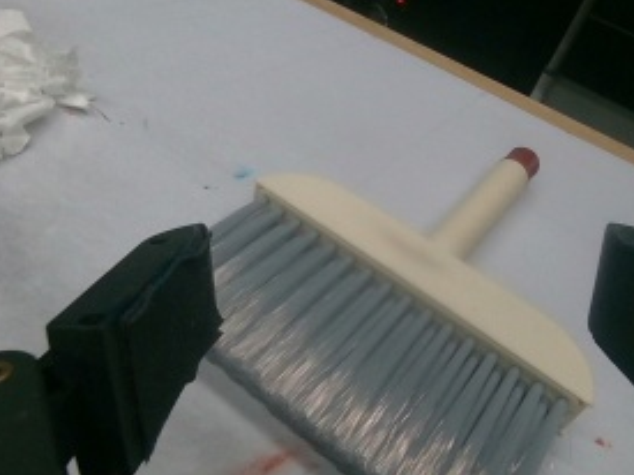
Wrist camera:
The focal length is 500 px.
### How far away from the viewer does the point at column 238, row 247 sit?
21 centimetres.

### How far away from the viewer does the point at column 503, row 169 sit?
29 centimetres.

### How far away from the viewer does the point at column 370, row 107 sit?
36 centimetres.

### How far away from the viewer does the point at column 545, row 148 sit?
38 centimetres.

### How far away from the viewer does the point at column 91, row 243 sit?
21 centimetres.

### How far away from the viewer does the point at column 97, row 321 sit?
7 centimetres.

